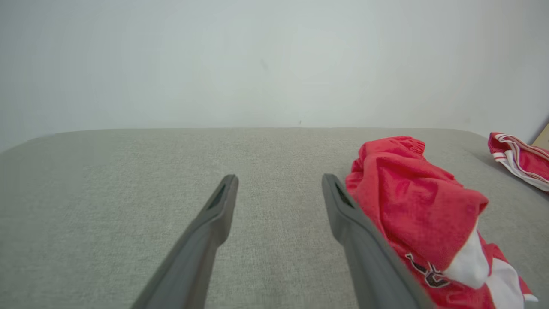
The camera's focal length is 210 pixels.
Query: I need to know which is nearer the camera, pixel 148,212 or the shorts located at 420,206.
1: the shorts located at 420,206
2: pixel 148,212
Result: 1: the shorts located at 420,206
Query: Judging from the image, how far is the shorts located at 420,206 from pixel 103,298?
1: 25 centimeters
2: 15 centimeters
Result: 1: 25 centimeters
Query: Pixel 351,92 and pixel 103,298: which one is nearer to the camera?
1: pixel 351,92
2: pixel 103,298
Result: 2: pixel 103,298
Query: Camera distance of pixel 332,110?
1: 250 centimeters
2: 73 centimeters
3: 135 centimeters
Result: 2: 73 centimeters
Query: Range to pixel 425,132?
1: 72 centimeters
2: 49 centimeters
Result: 2: 49 centimeters
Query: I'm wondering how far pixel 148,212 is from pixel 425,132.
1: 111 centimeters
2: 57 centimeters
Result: 2: 57 centimeters
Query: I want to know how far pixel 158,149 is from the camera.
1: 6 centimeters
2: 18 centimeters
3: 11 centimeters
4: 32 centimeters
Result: 4: 32 centimeters
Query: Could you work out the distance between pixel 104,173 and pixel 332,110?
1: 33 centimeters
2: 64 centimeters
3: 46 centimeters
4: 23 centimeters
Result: 2: 64 centimeters
